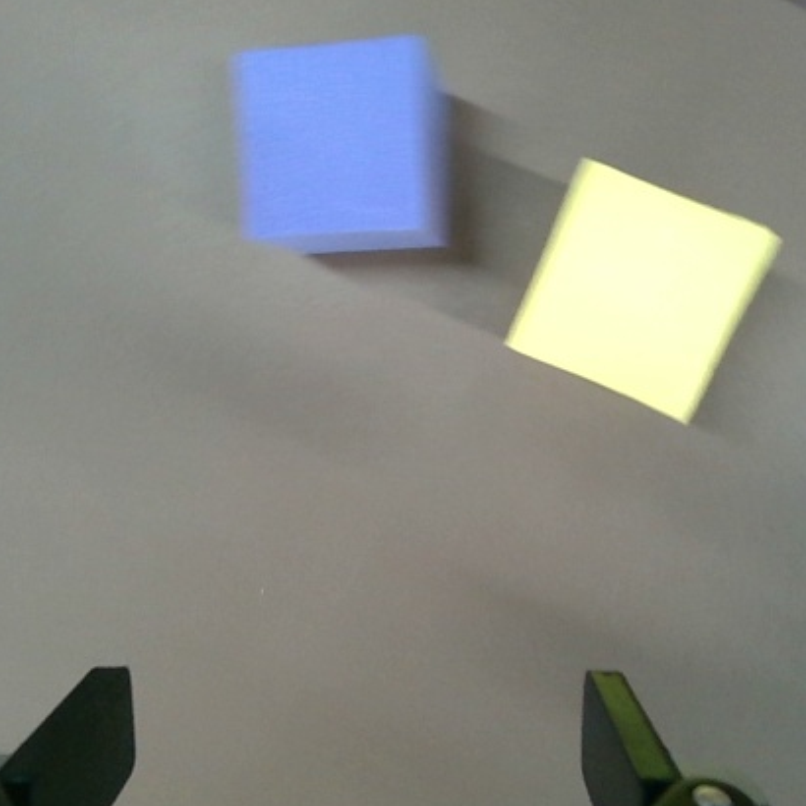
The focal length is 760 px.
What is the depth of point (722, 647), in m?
0.31
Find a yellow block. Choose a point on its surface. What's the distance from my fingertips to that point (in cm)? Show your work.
Where the fingertips would meet: at (357, 713), depth: about 16.4 cm
Yellow block: at (645, 280), depth: about 23.3 cm
Forward = object depth - fingertip depth = 23.3 - 16.4 = 6.9 cm
Right of the fingertips: about 8.4 cm
Down from the fingertips: about -10.7 cm
Distance = sqrt(forward^2 + right^2 + down^2) = sqrt(6.9^2 + 8.4^2 + (-10.7)^2) = 15.3 cm
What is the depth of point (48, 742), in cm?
12.0
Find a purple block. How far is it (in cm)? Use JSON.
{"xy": [341, 120], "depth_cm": 24.4}
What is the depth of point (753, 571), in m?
0.30
